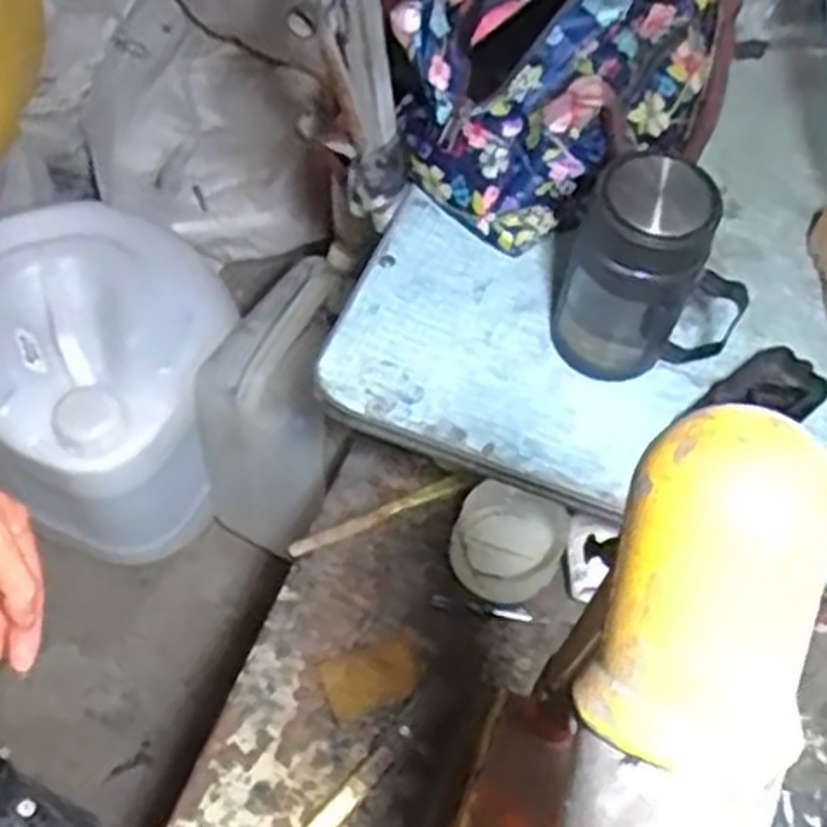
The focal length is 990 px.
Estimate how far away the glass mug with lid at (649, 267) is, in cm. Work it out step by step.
Edges: (636, 152), (636, 377)
True span ~ 14.4 cm
Apparent span = 377 - 152 = 225 px
Distance from the camera = focal length * true span / apparent span = 990 * 14.4 / 225 = 63.4 cm
